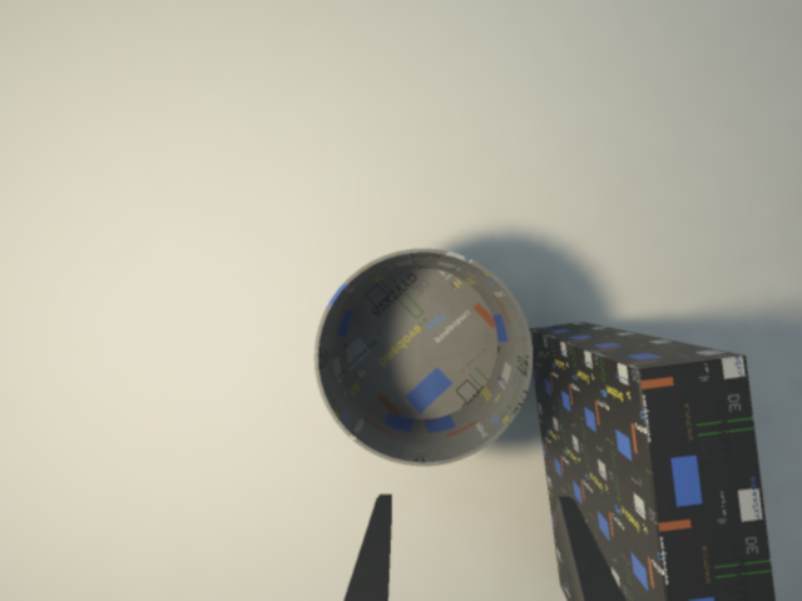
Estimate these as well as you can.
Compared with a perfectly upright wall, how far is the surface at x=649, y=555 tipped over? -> 0 deg
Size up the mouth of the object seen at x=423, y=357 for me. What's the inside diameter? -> 0.123 m
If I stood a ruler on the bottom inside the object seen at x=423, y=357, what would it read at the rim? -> 0.095 m
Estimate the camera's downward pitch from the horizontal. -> 88 deg
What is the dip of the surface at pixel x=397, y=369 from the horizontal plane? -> 0 deg
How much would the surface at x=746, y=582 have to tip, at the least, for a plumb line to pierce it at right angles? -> 0 deg
